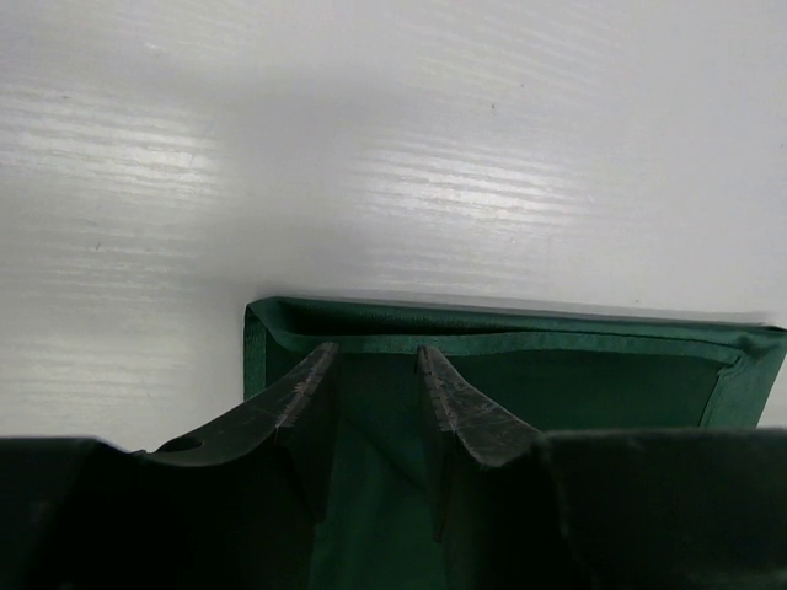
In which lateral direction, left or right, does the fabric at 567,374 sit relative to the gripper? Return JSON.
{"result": "right"}
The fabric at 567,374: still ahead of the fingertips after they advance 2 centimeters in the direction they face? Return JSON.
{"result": true}
